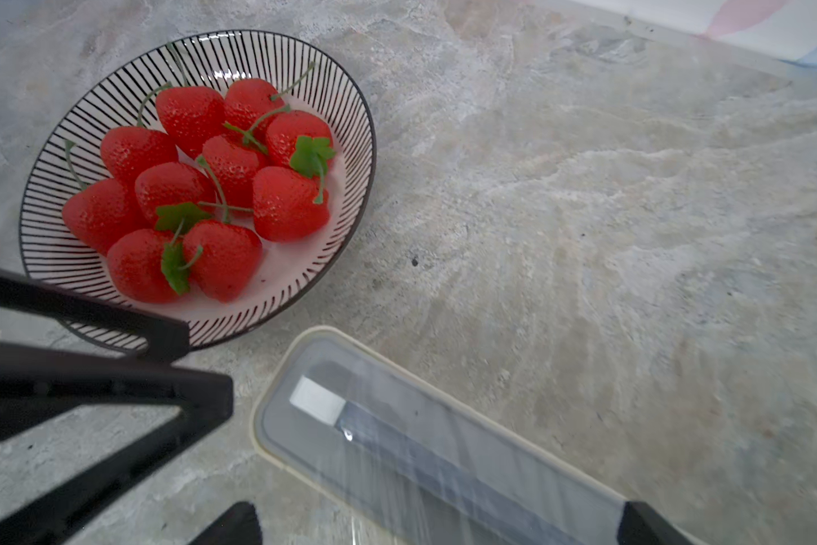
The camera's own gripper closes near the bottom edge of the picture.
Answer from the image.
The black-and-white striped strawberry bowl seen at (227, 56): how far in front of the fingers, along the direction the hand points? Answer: ~24 centimeters
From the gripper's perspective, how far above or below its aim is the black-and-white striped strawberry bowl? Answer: 11 centimeters up
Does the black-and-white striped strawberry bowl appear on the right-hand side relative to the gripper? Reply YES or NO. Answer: NO
